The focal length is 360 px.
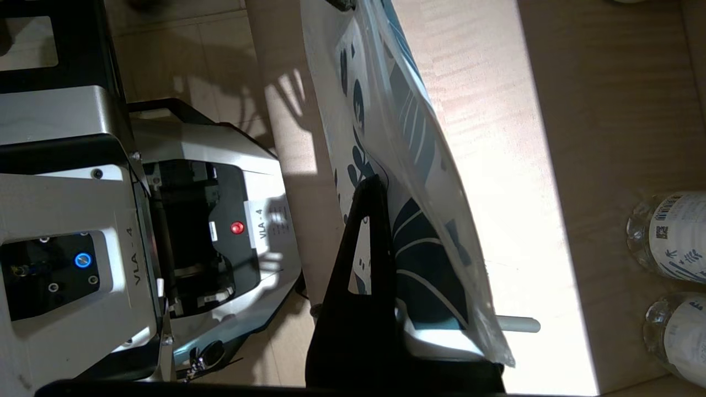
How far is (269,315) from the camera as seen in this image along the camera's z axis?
0.764 m

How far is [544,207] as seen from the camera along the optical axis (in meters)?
0.287

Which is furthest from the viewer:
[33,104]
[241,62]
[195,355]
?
[241,62]

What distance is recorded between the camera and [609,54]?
0.298 m

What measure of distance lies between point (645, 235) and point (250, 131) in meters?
0.920

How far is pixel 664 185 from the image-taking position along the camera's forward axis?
30.1cm

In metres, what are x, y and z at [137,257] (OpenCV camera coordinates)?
(-0.234, 0.064, 0.381)

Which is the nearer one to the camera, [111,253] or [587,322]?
[587,322]

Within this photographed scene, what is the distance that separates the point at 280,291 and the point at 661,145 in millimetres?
670

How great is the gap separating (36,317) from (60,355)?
3.4 cm

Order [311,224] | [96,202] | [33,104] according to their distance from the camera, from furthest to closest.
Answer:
[33,104] > [96,202] > [311,224]

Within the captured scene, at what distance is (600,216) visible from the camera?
293 mm

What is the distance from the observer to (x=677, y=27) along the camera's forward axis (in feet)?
1.005

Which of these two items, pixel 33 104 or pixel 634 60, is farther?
pixel 33 104

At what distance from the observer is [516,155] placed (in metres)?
0.285

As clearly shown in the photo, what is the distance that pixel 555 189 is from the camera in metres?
0.289

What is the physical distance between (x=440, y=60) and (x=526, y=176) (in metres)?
0.115

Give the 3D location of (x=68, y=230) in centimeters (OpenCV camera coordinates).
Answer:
(-22.2, 2.5, 27.3)

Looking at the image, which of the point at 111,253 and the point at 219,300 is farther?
the point at 219,300

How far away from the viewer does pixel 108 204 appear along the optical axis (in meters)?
0.341

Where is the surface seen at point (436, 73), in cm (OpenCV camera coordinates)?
(6.3, -9.7, 27.8)

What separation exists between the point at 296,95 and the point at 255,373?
0.937 metres

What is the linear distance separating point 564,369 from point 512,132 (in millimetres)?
197
